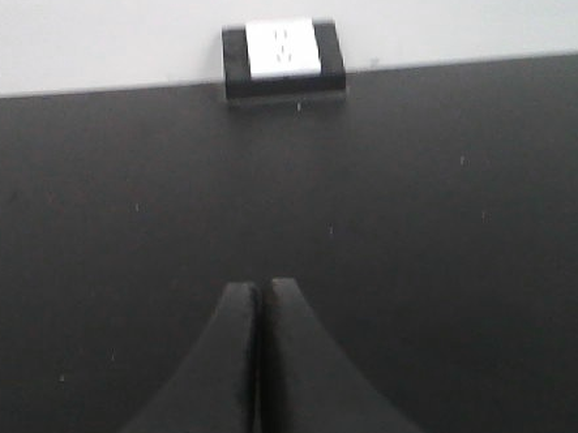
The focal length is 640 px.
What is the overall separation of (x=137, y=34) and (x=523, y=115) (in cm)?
47.3

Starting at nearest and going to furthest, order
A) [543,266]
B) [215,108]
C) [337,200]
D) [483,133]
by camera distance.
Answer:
1. [543,266]
2. [337,200]
3. [483,133]
4. [215,108]

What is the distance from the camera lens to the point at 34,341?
1.310 ft

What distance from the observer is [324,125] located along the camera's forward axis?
2.254 feet

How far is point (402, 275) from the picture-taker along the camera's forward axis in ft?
1.456

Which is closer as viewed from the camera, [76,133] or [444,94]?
[76,133]

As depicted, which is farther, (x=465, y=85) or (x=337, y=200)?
(x=465, y=85)

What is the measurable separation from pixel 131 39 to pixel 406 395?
61.7 centimetres

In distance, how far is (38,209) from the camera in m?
0.547

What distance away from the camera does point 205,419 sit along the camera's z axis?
0.075 meters

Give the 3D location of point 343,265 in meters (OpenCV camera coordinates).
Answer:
(0.038, 0.034, 0.457)

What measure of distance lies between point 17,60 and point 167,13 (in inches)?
7.99

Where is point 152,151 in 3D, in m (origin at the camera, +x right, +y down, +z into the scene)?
(-0.138, -0.065, 0.644)

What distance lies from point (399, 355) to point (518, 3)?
0.632 m

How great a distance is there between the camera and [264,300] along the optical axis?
11.2cm

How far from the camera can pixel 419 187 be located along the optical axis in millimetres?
556

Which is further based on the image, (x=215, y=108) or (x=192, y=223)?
(x=215, y=108)

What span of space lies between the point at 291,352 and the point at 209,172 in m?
0.516

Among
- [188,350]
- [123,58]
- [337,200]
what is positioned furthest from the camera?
[123,58]

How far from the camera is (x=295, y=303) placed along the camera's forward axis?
10.9 centimetres

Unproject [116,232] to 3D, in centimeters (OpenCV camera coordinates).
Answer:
(-13.6, 1.3, 50.7)

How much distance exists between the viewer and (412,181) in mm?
567

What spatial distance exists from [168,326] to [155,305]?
2.5cm
